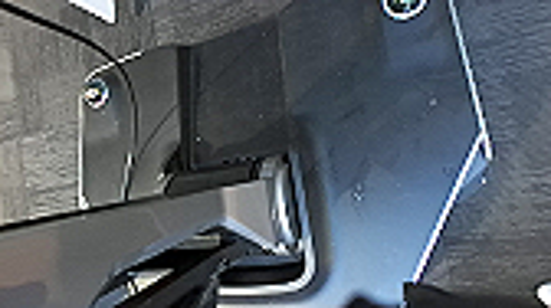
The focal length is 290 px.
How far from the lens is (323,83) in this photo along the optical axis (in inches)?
16.23

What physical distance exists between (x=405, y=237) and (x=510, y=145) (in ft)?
0.60

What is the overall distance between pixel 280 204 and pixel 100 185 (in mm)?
351

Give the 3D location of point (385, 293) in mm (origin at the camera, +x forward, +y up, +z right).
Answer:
(350, -168, 144)

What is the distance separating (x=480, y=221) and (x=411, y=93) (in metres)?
0.19

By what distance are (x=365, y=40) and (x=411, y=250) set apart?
0.919 feet

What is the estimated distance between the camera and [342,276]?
14.45 inches

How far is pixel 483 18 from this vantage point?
0.36m

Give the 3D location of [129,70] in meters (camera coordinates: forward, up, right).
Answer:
(0.504, 0.153, -0.244)

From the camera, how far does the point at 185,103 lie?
1.575 ft

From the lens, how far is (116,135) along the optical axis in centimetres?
50.1

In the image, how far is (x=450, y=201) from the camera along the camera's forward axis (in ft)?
1.12

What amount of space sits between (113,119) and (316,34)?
1.230 feet

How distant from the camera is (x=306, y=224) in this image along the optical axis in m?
0.38

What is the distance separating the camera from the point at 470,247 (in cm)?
38.0

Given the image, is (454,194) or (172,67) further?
(172,67)

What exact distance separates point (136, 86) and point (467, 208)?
0.55 meters

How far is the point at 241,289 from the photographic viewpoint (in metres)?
0.40

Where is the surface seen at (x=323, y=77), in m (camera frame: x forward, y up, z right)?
(0.413, 0.115, 0.080)
